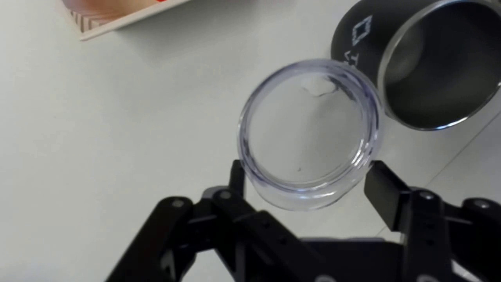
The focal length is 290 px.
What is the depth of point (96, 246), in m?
0.35
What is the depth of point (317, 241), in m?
0.10
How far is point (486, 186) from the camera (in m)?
0.38
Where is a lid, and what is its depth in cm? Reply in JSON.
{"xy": [298, 150], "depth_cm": 31.5}
